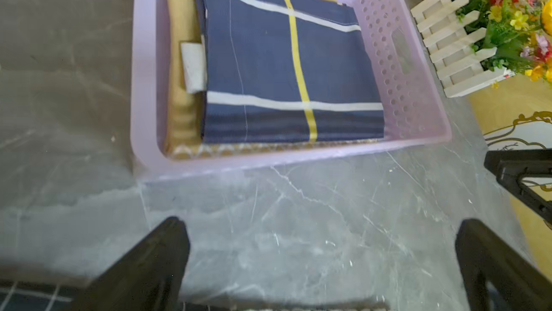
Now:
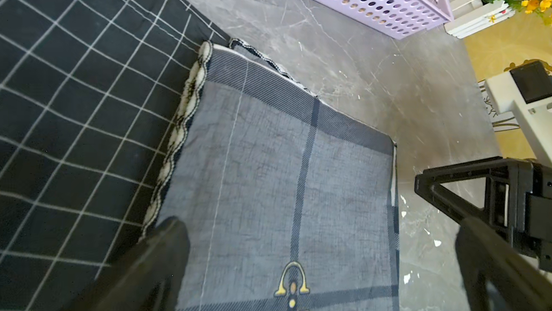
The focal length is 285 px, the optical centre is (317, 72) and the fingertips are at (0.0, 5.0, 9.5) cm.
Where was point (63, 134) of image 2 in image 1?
out of view
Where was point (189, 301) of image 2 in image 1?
out of view
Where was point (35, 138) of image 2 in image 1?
out of view
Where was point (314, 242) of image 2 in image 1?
out of view
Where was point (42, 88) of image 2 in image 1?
out of view
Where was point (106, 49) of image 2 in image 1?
out of view
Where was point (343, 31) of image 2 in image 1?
[328, 179]
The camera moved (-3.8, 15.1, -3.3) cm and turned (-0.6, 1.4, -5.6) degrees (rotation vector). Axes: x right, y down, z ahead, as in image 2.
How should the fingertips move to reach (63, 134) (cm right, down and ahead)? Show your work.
In image 1: out of view, so can't triangulate
Depth by eye ≈ 12.8 cm
Right of the camera ≈ -11.4 cm
Down from the camera ≈ 2.6 cm
Offset = (right, down, depth) - fingertips = (-11.4, 2.6, 12.8) - (0.0, 5.0, 9.5) = (-11.4, -2.4, 3.3) cm
If I closed now, would that point be between the fingertips? no
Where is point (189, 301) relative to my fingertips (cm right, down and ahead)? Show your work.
In image 1: out of view, so can't triangulate
Depth by eye ≈ 14.0 cm
Right of the camera ≈ -6.3 cm
Down from the camera ≈ 10.5 cm
Offset = (right, down, depth) - fingertips = (-6.3, 10.5, 14.0) - (0.0, 5.0, 9.5) = (-6.3, 5.5, 4.5) cm
If I closed now, would that point be between the fingertips? no
